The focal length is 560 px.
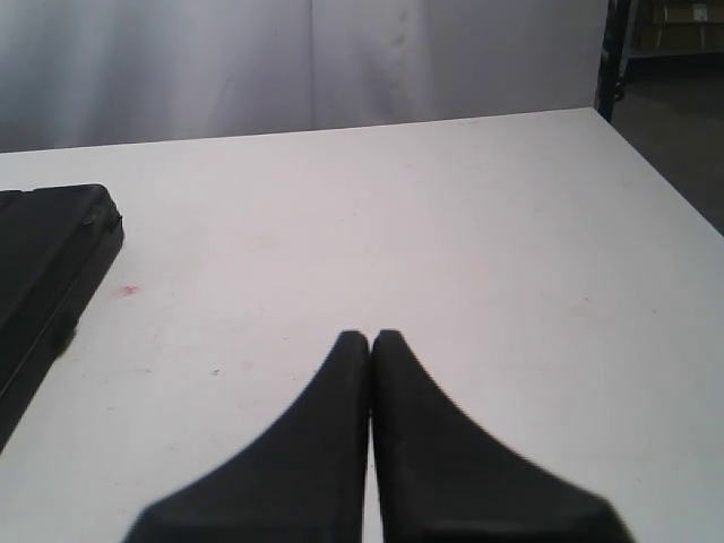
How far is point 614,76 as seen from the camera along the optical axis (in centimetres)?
89.6

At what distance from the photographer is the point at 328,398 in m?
0.09

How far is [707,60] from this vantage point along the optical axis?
257.6 cm

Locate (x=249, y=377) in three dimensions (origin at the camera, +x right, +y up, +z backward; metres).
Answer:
(-0.071, -0.082, -0.355)

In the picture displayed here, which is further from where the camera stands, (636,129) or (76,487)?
(636,129)

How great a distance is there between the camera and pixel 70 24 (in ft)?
2.36

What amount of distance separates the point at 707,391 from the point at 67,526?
1.164ft

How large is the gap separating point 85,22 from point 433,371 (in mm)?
653

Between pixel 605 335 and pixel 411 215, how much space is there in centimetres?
19.3

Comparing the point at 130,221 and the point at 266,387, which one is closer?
the point at 266,387

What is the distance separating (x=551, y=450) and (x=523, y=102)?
0.60 meters

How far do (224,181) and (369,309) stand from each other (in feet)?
0.81

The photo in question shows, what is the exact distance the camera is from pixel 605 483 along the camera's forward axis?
11.19 inches

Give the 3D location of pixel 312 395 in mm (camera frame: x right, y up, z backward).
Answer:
(-7, -23, -88)

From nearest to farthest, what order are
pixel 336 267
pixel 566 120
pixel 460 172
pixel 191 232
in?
pixel 336 267, pixel 191 232, pixel 460 172, pixel 566 120

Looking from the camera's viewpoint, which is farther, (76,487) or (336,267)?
(336,267)

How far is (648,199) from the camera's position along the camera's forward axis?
491mm

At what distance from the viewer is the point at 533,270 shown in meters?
0.42

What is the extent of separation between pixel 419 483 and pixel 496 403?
28.3cm

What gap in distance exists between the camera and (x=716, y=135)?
2.02 metres

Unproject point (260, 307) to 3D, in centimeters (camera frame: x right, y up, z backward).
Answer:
(-7.3, -4.3, -40.8)

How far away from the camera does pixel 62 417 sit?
33.9 cm

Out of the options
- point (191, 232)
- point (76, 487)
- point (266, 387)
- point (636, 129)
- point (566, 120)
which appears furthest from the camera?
point (636, 129)
